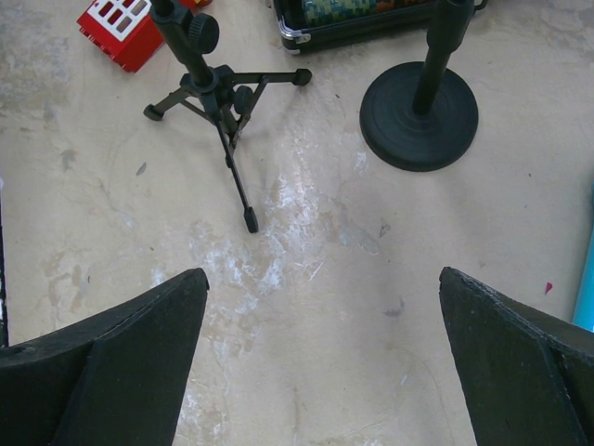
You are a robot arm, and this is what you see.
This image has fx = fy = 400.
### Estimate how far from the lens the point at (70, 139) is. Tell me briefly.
I'd estimate 16.4in.

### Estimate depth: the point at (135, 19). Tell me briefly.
Somewhere near 15.8in.

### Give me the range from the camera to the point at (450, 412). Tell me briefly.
12.2in, roughly.

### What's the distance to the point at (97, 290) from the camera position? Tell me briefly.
About 14.6in from the camera.

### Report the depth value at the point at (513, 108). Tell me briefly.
Maybe 14.6in.

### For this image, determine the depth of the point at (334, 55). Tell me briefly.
That's 16.1in.

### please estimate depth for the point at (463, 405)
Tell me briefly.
The point at (463, 405) sits about 12.2in away.

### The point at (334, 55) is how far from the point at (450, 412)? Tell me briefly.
I'd say 13.6in.

